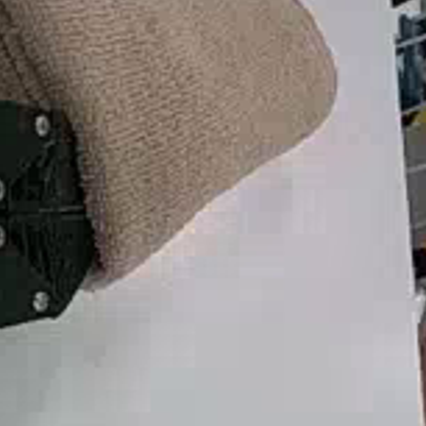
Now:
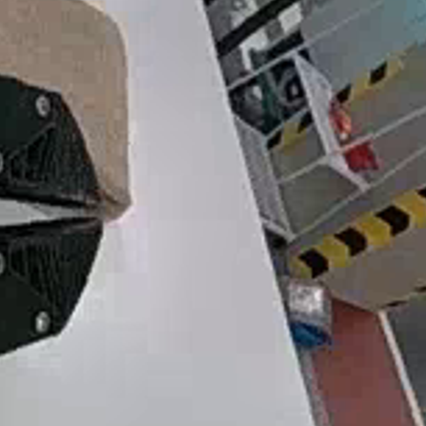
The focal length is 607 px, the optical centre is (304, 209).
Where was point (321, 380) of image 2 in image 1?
hidden
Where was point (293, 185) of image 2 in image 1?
[420, 175]
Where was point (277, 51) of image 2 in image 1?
out of view
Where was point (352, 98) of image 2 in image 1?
out of view
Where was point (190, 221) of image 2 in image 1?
[328, 313]
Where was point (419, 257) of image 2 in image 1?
out of view
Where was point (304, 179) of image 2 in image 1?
out of view
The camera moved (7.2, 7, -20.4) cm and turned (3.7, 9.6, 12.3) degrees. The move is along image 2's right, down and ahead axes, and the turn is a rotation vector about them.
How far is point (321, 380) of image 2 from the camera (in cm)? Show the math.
Same point in image 1: hidden, so can't triangulate
Depth ≈ 241.8 cm
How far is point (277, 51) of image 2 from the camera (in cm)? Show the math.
Same point in image 1: out of view, so can't triangulate
Depth ≈ 298.7 cm
